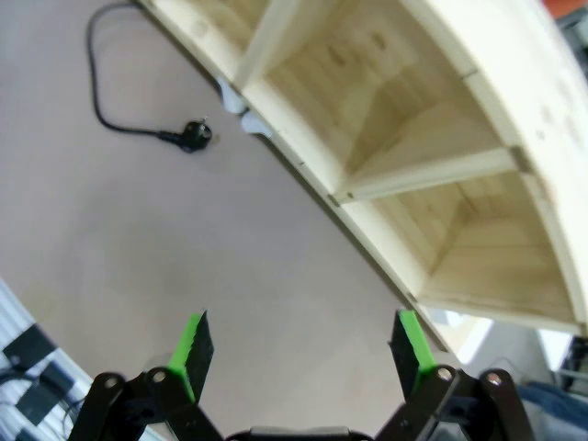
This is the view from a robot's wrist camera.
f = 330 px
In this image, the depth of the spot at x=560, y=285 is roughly 273 mm.
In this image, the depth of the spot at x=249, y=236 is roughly 437 mm.
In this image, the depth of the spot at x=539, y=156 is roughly 173 mm.
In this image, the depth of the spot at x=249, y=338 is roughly 432 mm.
